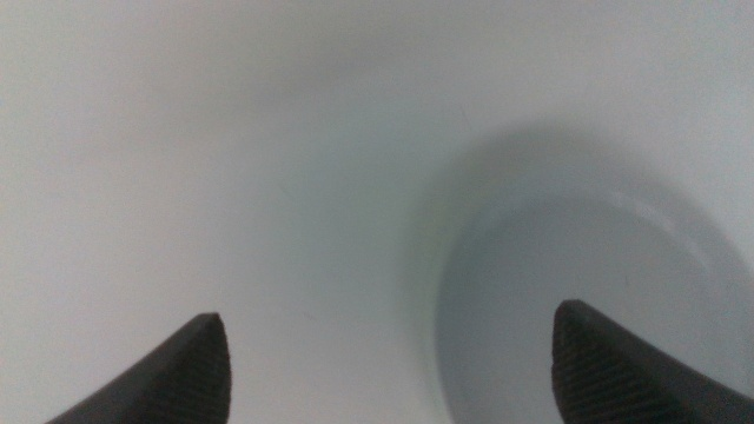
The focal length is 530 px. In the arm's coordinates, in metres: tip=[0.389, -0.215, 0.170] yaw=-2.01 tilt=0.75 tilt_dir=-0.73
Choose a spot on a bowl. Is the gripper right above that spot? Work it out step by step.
Bowl: pixel (579, 271)
Where the gripper would land: (311, 381)
Error right in the image ≈ 0.153 m
Error up in the image ≈ 0.058 m
Image right, in the arm's axes = (cos(yaw), sin(yaw)) = (cos(-2.01), sin(-2.01)) = (-0.425, -0.905)
Image up, in the arm's axes = (-sin(yaw), cos(yaw)) = (0.905, -0.425)
Move = error right * image right + error up * image up = 0.153 * (-0.425, -0.905) + 0.058 * (0.905, -0.425) = (-0.013, -0.163) m
Goal = tip + move = (0.389, -0.215) + (-0.013, -0.163) = (0.376, -0.378) m
Length of the move = sqrt((-0.013)^2 + (-0.163)^2) = 0.164 m
Lined up (within 0.02 m)? 0.164 >= 0.02, so no
